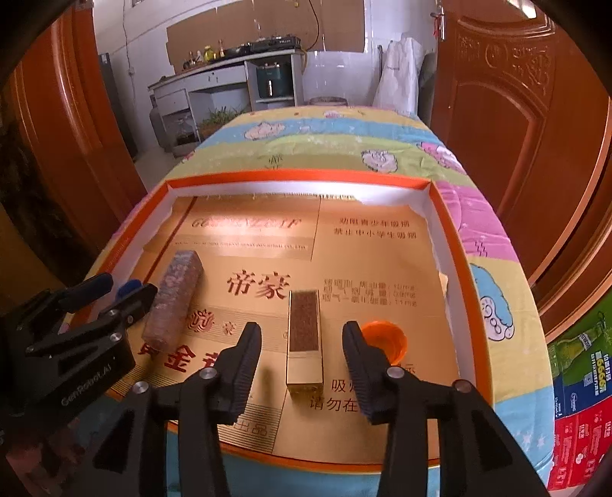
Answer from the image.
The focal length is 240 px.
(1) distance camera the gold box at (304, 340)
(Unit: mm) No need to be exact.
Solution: 118
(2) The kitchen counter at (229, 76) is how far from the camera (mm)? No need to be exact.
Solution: 1178
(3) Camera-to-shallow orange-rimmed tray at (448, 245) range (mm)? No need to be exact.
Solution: 159
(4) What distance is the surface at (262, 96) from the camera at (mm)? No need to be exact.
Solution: 1401
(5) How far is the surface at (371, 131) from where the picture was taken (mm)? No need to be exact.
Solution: 369
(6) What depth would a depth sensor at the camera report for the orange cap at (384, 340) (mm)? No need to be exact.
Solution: 128
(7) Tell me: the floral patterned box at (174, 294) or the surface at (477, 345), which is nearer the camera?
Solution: surface at (477, 345)
